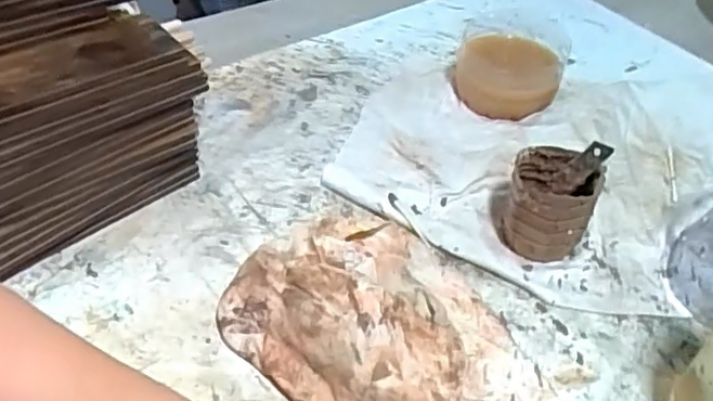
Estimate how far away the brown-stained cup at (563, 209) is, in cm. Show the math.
Edges: (567, 149), (531, 261)
Actual size ≈ 9.2 cm
Size in the image = √((567 - 531)² + (261 - 149)²) = 118 px
Focal length ≈ 640 px
Depth = focal length · actual size / size in the image = 640 · 9.2 / 118 = 49.9 cm
